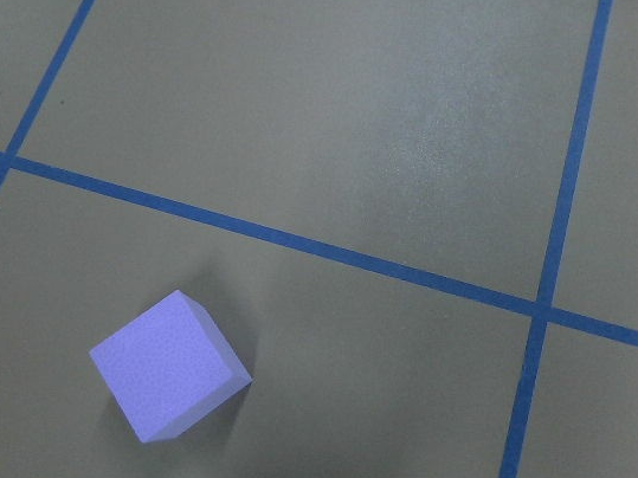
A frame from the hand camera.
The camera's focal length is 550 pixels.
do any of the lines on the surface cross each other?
yes, some of the lines cross each other.
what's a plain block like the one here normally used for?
it's normally used for stacking or building things.
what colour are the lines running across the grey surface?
dark blue
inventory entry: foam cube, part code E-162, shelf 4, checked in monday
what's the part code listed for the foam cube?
the part code for the foam cube is E-162.
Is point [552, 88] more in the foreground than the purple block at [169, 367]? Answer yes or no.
No
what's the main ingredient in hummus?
chickpeas
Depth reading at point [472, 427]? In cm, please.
Approx. 34.3 centimetres
